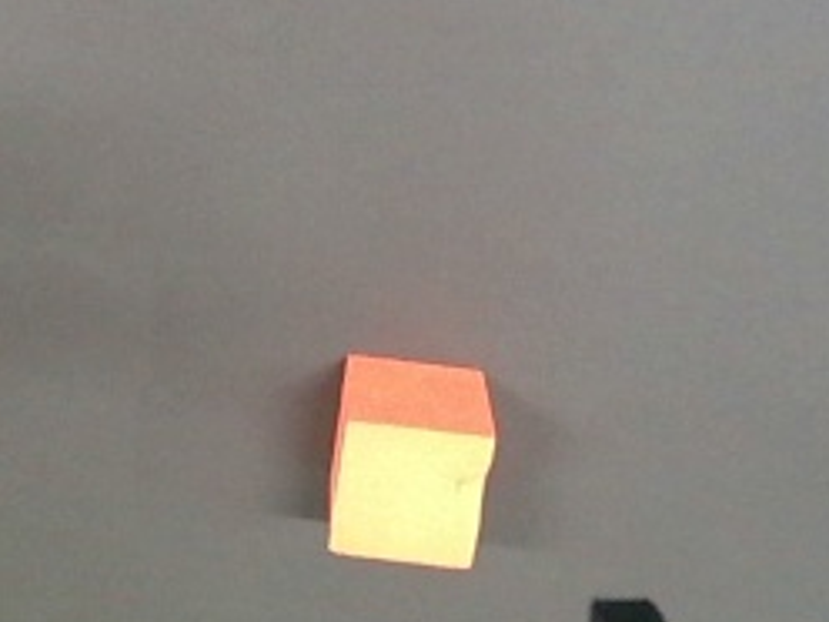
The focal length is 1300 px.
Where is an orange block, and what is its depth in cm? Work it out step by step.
Position in the image: (412, 433)
Edges: (400, 559), (424, 366)
Size in pixels = sqrt((424 - 400)^2 + (559 - 366)^2) = 194 px
Real size: about 8.1 cm
Distance from the camera = focal length * real size / size in pixels = 1300 * 8.1 / 194 = 54.3 cm
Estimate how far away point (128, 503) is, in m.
0.600
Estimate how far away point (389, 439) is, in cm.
52.1
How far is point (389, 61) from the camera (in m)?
0.532
